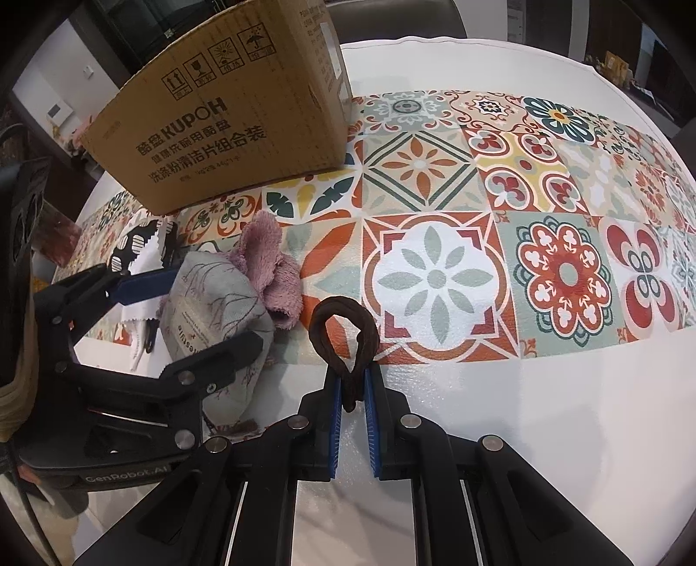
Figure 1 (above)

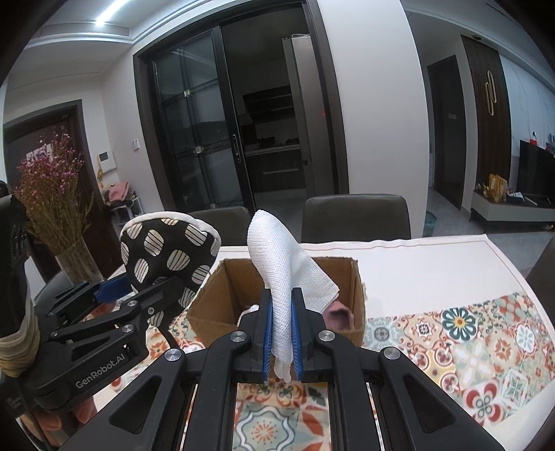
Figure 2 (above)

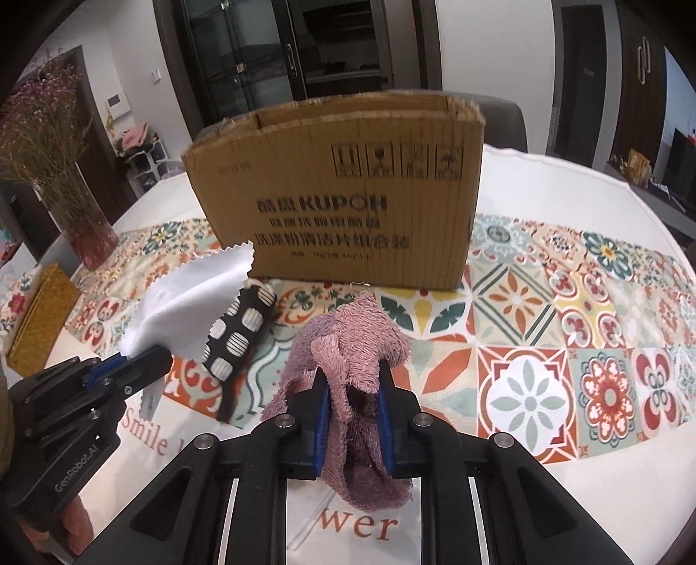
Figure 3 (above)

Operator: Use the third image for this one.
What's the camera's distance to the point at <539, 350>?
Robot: about 18.2 cm
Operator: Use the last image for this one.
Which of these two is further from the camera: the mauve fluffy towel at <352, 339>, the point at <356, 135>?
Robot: the point at <356, 135>
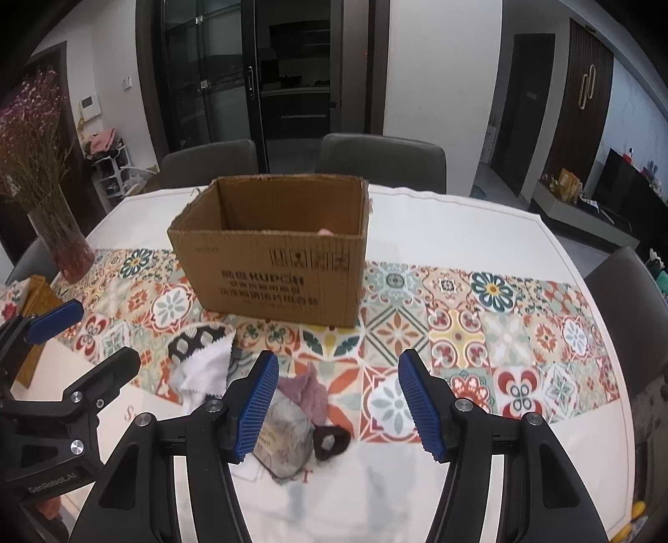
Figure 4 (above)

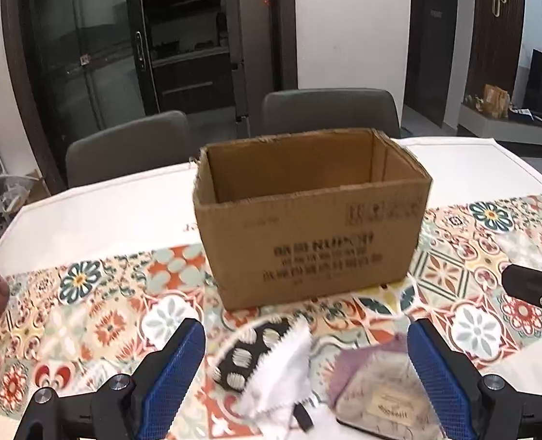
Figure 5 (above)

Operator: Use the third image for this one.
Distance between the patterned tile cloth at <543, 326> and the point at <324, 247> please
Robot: about 20.7 cm
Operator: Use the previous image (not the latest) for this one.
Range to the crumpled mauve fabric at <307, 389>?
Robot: about 25.4 cm
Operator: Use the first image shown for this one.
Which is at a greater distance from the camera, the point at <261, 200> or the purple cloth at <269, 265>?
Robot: the point at <261, 200>
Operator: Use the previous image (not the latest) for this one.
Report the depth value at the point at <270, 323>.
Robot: about 35.2 cm
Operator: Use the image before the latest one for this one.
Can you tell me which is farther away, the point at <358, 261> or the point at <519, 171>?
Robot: the point at <519, 171>
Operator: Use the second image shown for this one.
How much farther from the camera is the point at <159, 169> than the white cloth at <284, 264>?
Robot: about 146.3 cm
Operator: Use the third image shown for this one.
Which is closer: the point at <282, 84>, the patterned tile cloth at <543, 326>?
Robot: the patterned tile cloth at <543, 326>
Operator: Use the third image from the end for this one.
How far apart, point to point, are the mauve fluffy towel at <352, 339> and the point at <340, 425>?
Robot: about 3.4 cm
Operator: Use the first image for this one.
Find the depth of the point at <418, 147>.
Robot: about 19.2 cm
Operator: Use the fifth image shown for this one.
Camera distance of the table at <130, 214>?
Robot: about 54.5 cm
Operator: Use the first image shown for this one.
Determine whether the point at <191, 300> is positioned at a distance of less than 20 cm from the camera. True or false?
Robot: true
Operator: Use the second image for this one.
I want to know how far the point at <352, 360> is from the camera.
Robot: about 6.3 cm
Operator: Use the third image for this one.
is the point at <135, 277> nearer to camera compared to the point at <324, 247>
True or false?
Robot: false
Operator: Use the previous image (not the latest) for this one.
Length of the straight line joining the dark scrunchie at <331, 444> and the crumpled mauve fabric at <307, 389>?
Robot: about 6.4 cm
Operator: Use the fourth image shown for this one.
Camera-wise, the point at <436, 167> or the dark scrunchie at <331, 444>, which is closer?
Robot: the dark scrunchie at <331, 444>
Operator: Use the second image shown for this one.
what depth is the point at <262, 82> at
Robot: about 270.5 cm
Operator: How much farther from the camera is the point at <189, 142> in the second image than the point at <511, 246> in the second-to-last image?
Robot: 101.7 cm
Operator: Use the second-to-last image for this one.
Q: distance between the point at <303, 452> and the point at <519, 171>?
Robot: about 335.1 cm
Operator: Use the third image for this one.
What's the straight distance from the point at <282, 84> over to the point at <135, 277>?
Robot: about 312.2 cm
